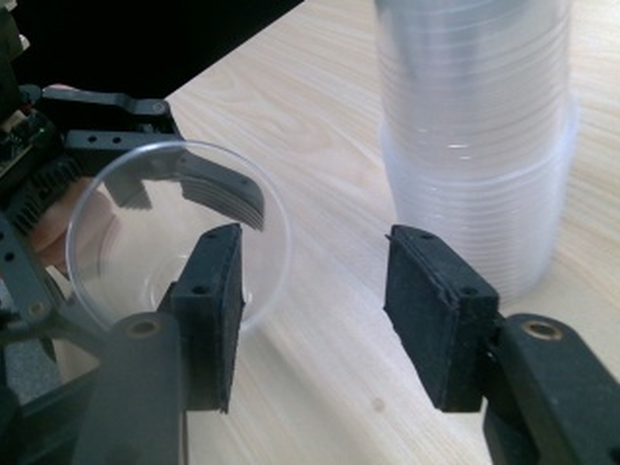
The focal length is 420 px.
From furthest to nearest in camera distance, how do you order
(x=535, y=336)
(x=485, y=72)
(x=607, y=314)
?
(x=607, y=314)
(x=485, y=72)
(x=535, y=336)

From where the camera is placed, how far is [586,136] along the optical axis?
0.858 ft

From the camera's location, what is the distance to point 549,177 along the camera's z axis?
159mm

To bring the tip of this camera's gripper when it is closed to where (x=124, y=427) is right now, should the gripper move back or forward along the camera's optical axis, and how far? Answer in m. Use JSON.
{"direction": "back", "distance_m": 0.065}

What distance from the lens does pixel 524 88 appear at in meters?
0.129

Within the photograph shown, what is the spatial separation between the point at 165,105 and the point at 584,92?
0.861ft

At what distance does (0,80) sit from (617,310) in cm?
27.4

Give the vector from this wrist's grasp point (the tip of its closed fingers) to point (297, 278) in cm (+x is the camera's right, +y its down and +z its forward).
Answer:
(-0.9, 2.2, 15.0)

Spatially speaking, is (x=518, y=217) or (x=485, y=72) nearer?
(x=485, y=72)

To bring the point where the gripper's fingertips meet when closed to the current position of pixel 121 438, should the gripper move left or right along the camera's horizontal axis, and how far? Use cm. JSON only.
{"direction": "left", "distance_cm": 2.2}

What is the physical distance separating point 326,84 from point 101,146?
0.859 ft

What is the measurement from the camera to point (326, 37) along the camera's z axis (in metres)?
0.438

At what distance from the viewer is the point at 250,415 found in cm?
21.8

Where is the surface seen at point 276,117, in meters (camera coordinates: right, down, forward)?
(-0.031, -0.104, 0.378)

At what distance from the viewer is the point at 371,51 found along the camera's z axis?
0.393 m

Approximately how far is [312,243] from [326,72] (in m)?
0.199

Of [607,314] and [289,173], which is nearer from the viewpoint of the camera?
[607,314]

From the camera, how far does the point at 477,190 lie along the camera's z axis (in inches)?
6.13

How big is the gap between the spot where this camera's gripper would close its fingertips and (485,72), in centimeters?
7.4

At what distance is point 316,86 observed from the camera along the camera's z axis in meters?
0.387

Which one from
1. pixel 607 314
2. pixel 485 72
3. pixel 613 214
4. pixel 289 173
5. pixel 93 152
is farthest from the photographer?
pixel 289 173

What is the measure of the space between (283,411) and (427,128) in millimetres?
153

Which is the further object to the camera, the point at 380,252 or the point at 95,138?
the point at 380,252

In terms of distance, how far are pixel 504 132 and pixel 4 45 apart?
0.589 feet

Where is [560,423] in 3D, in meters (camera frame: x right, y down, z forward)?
(0.030, 0.023, 0.053)

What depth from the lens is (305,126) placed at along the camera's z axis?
14.00 inches

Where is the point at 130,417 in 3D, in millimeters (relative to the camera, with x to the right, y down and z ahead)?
(-22, 23, 49)
